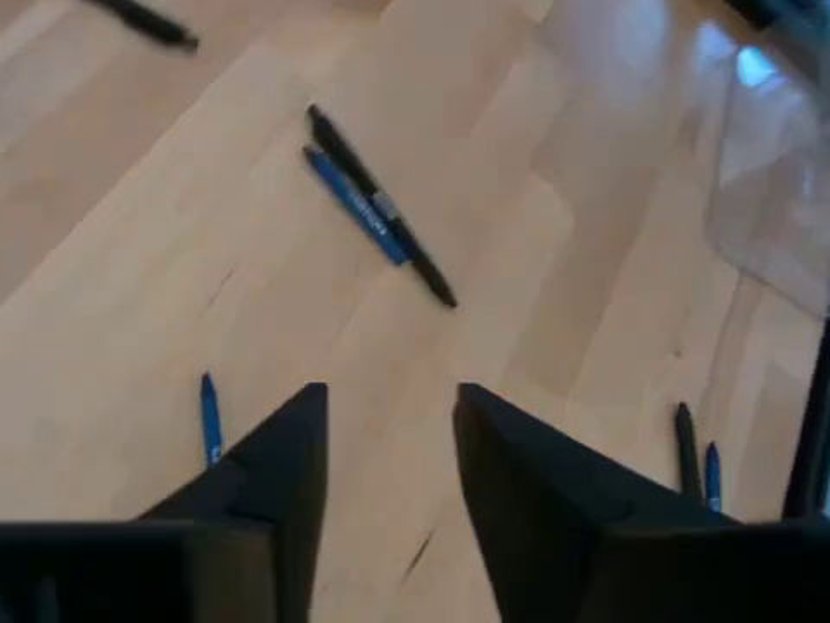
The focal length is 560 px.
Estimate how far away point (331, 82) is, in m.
0.344
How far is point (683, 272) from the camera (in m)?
0.410
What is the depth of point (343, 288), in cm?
31.4
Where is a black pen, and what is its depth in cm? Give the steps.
Position in the image: (329, 139)
Opposite edges: (308, 112), (457, 303)
Size in pixels = sqrt((457 - 308)^2 + (303 - 112)^2) = 242 px
Actual size ≈ 14.3 cm
Depth = focal length * actual size / size in pixels = 560 * 14.3 / 242 = 33.1 cm
